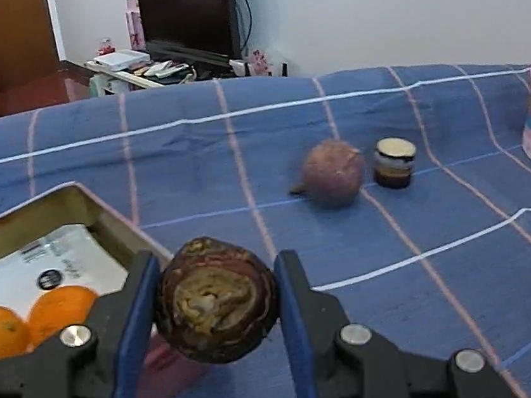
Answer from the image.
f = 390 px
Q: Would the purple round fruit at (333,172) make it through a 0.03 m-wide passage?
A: No.
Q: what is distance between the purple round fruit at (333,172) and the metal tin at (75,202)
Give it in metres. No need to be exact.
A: 0.18 m.
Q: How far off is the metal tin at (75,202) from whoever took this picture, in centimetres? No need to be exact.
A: 26 cm.
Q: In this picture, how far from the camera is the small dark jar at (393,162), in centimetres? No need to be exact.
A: 28 cm.
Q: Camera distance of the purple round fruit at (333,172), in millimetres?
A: 258 mm.
